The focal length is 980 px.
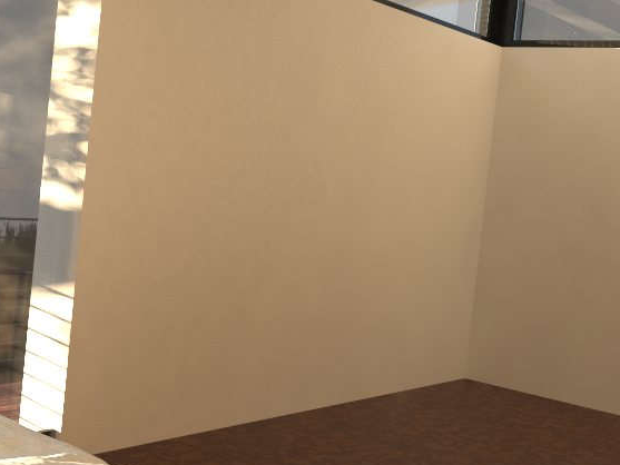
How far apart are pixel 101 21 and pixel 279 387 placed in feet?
6.18

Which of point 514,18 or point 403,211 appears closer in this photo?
point 403,211

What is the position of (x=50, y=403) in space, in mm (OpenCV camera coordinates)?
(-925, 609, 3523)

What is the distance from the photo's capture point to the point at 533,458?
425 centimetres

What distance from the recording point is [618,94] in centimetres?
534

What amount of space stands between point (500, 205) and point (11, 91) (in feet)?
10.8

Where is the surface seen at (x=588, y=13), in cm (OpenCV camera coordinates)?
(157, -124, 553)

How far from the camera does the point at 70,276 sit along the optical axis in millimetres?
3515

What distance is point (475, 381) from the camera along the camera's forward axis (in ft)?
19.2

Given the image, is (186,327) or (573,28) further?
(573,28)

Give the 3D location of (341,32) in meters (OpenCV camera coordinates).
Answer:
(0.15, -0.92, 4.54)

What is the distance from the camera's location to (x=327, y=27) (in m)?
4.46

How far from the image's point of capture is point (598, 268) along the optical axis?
539 cm

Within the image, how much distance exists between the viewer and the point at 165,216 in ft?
12.5

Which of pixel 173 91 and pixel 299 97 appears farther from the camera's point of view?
pixel 299 97

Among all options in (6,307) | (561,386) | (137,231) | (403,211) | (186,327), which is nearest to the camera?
(6,307)

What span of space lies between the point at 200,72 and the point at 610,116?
255 cm

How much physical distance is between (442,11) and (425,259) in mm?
1365

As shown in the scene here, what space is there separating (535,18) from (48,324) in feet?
11.7

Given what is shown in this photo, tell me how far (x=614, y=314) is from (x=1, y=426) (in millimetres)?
4154

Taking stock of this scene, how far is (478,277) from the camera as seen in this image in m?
5.84

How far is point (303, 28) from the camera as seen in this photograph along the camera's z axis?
4321 millimetres

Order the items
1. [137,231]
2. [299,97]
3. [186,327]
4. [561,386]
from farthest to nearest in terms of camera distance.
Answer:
[561,386]
[299,97]
[186,327]
[137,231]
